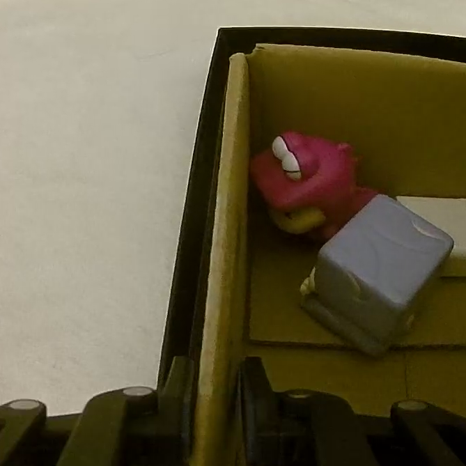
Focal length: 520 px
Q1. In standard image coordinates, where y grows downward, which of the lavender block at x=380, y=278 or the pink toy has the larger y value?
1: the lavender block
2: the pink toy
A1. 1

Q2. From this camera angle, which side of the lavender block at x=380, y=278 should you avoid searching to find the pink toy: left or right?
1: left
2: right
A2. 2

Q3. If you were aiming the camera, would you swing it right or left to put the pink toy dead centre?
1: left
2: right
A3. 2

